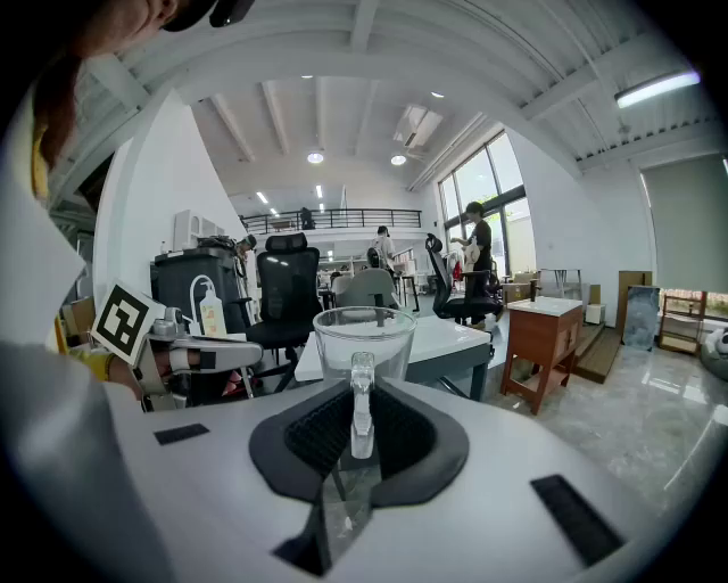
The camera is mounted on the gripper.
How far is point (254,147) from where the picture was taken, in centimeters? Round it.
Close to 397 centimeters.

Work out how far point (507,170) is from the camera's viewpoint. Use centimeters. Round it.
306 centimeters or so.

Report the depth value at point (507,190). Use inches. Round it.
The depth is 127 inches.

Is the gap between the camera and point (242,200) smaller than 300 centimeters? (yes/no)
No.

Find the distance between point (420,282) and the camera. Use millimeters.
5757 millimeters.

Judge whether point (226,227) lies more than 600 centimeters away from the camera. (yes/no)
No.

